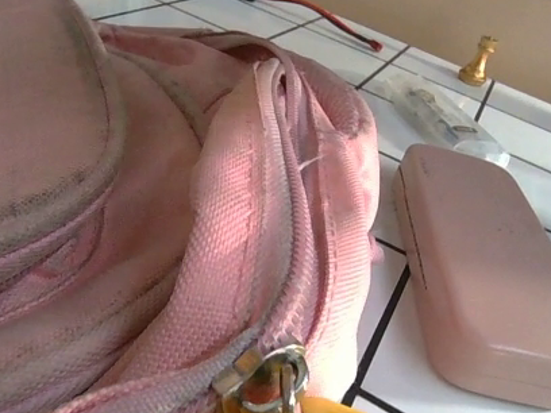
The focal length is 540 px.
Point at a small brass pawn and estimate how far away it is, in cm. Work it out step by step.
Position in the image: (477, 60)
Edge pixels: (469, 84), (485, 36)
Size in the image = √((485 - 469)² + (84 - 36)²) = 51 px
Actual size ≈ 4.9 cm
Distance from the camera = focal length × actual size / size in the image = 540 × 4.9 / 51 = 51.9 cm
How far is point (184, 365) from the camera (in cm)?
8.3
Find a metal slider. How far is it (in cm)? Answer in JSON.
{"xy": [264, 379], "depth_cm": 8.3}
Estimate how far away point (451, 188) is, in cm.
28.9
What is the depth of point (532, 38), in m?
0.601
